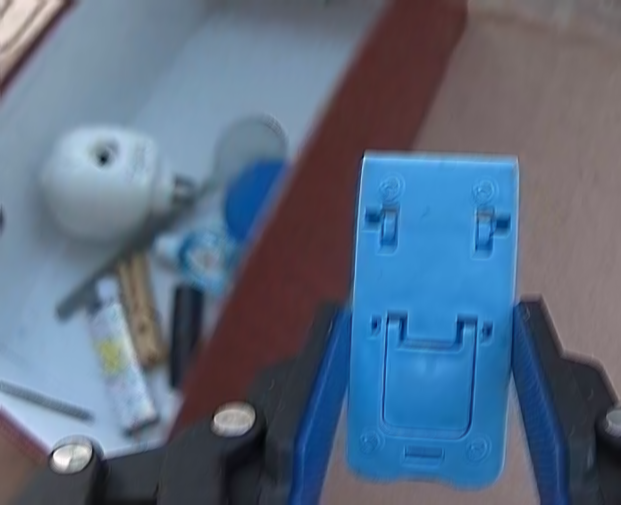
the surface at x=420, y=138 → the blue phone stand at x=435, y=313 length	0.197 metres
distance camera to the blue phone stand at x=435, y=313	0.110 metres
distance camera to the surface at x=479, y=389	0.107 metres
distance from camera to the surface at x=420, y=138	0.289 metres
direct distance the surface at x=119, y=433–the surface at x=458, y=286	0.216 metres
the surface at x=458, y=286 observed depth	0.110 metres
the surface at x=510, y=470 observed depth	0.213 metres
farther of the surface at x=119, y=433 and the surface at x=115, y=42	The surface at x=115, y=42
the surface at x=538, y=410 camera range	0.085 metres
